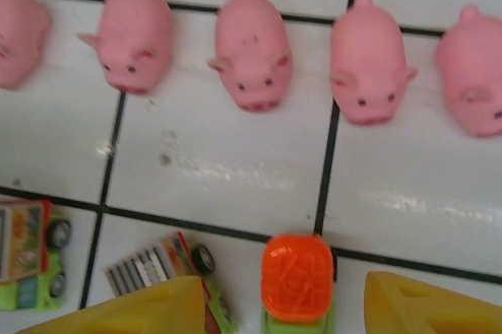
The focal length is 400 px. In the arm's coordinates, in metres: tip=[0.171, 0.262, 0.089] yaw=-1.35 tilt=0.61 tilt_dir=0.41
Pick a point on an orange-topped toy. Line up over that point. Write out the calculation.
Orange-topped toy: at (300, 265)
Spot straight below the gripper: (299, 266)
Offset right in the picture ≈ 0.000 m
Offset up in the picture ≈ 0.001 m
Picture right, in the arm's axes = (cos(yaw), sin(yaw)) = (cos(-1.35), sin(-1.35)) = (0.219, -0.976)
Picture up, in the arm's axes = (-sin(yaw), cos(yaw)) = (0.976, 0.219)
Move = offset right * picture right + offset up * picture up = 0.000 * (0.219, -0.976) + 0.001 * (0.976, 0.219) = (0.001, 0.000) m
Target = tip + move = (0.171, 0.262) + (0.001, 0.000) = (0.172, 0.262) m
Length of the move = sqrt(0.001^2 + 0.000^2) = 0.001 m
Lined up already (within 0.02 m)? 0.001 < 0.02, so yes
